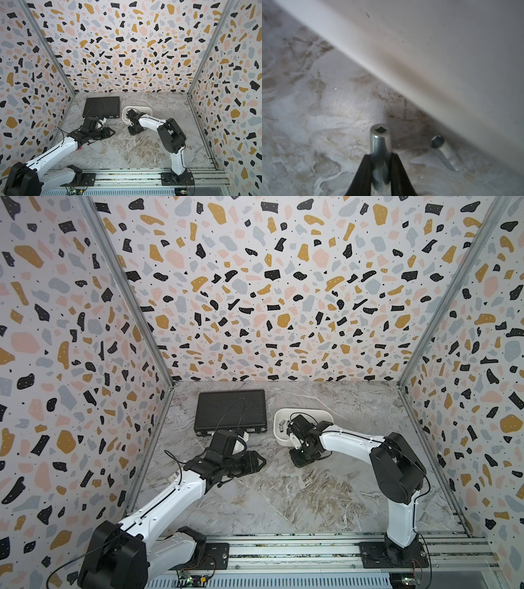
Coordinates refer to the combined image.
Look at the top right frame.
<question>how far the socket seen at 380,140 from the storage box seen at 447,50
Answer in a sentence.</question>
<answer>The segment joining the socket seen at 380,140 and the storage box seen at 447,50 has a length of 2.9 inches.</answer>
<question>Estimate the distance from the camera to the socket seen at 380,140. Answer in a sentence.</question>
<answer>Relative to the camera, the socket seen at 380,140 sits at a depth of 2.8 inches.</answer>
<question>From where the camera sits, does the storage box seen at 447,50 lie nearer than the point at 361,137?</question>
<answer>yes</answer>
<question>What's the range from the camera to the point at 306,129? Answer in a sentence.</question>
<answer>The camera's distance to the point at 306,129 comes out to 4.2 inches.</answer>
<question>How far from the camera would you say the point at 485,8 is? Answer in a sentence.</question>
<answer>From the lens, the point at 485,8 is about 2.9 inches away.</answer>
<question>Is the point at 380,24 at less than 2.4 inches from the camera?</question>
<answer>no</answer>
